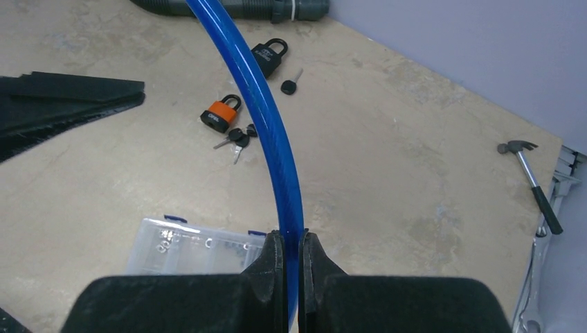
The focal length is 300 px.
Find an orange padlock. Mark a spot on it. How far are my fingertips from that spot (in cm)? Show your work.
Where the fingertips would meet: pixel (293, 244), depth ≈ 14.6 cm
Orange padlock: pixel (219, 116), depth ≈ 49.0 cm
Ahead = object depth − fingertip depth = 49.0 − 14.6 = 34.4 cm
Right of the fingertips ≈ -12.8 cm
Down from the fingertips ≈ -12.4 cm
Total distance = √(ahead² + right² + down²) = √(34.4² + (-12.8)² + (-12.4)²) = 38.7 cm
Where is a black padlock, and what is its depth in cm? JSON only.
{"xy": [268, 58], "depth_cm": 53.4}
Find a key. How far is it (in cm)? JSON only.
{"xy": [235, 135], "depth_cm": 49.7}
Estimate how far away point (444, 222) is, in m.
0.480
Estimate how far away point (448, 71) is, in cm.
57.2
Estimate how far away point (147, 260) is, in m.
0.424
